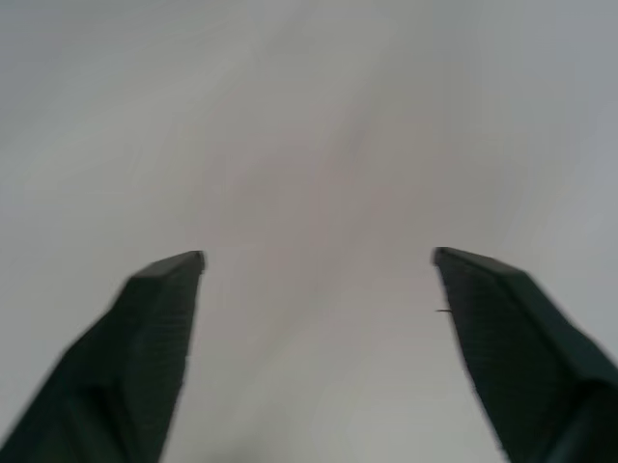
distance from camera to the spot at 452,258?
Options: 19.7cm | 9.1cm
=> 9.1cm
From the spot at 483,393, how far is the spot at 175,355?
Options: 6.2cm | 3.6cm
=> 6.2cm
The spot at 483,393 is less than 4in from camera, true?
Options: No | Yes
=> Yes
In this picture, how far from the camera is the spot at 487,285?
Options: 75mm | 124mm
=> 75mm
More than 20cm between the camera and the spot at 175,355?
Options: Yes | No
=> No
